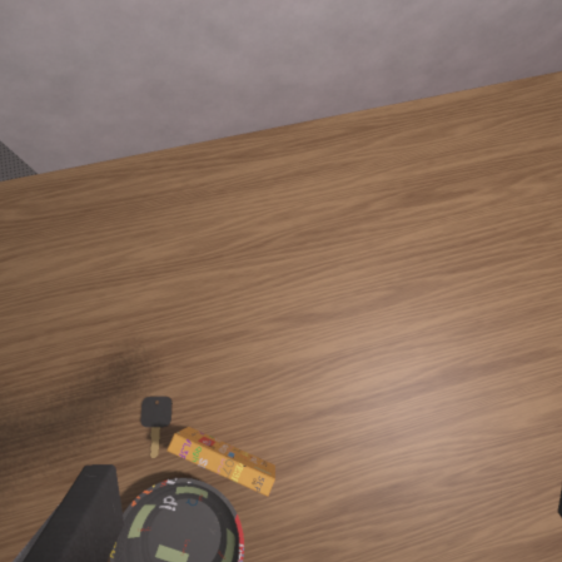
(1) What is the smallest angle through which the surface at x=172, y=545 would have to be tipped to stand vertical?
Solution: 90 degrees
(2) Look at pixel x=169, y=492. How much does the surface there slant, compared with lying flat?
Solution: 56 degrees
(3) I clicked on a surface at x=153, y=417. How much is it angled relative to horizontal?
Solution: 0 degrees
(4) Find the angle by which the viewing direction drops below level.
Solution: 77 degrees
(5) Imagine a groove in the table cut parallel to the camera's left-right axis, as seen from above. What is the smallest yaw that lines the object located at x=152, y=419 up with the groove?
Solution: 90 degrees
